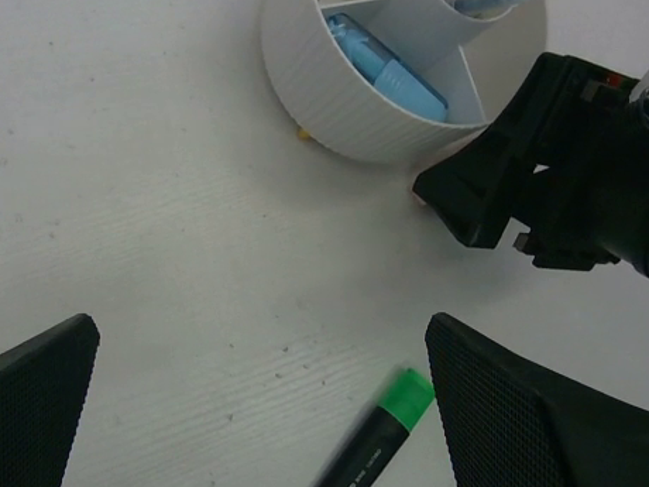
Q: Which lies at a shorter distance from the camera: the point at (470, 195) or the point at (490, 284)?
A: point at (470, 195)
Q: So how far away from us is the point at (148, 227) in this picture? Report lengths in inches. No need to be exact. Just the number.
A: 12
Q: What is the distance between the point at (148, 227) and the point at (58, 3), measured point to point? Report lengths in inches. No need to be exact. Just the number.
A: 5
